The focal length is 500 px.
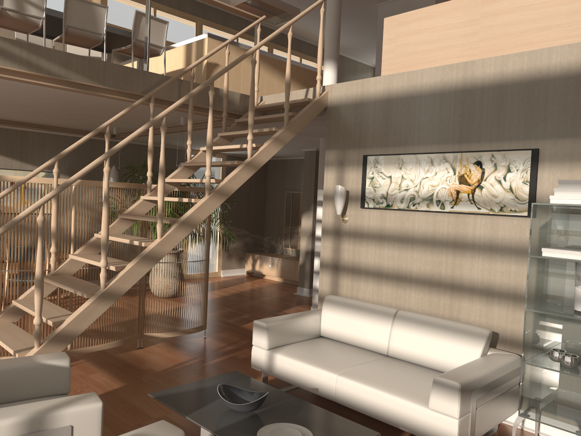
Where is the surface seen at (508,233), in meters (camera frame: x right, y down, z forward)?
(1.60, 0.11, 3.71)

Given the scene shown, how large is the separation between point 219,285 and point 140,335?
3.83m

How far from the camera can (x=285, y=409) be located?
3003mm

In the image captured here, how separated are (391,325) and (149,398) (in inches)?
75.8

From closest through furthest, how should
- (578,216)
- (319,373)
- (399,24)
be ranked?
(578,216), (319,373), (399,24)

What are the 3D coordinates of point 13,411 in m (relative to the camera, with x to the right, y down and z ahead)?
(-1.20, 0.84, 2.17)

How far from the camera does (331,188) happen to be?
492cm

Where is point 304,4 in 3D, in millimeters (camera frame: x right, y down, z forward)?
(262, -3861, 9119)

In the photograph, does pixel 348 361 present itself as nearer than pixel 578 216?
No

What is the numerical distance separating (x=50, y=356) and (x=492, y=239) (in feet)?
10.2

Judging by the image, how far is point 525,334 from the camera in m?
3.01

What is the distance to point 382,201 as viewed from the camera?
4.47m

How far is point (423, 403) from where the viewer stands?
2.98 meters

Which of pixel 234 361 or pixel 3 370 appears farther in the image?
pixel 234 361

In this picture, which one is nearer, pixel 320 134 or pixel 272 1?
pixel 320 134

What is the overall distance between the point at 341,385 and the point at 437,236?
1.49 m

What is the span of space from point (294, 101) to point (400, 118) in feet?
3.76

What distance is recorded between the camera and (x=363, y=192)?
4.61m

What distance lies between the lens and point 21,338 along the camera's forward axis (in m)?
3.48

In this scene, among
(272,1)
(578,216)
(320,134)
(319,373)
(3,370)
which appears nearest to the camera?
(3,370)

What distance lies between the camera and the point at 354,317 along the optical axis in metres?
4.11

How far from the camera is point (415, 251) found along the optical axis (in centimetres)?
425

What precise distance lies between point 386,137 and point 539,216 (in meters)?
1.70
